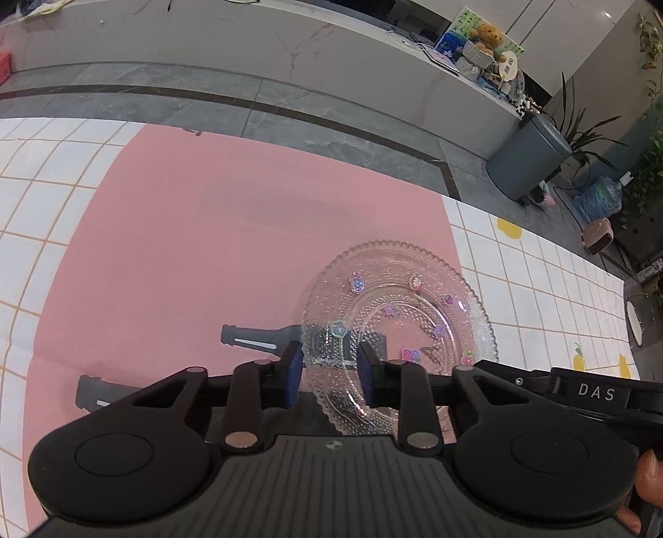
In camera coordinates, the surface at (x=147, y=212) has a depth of 18 cm.
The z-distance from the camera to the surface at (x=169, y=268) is 17 cm.
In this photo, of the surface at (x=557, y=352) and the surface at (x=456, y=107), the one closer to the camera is the surface at (x=557, y=352).
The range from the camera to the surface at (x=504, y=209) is 121 cm.
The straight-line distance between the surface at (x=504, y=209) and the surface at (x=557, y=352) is 115 cm.
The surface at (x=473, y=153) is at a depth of 134 cm.
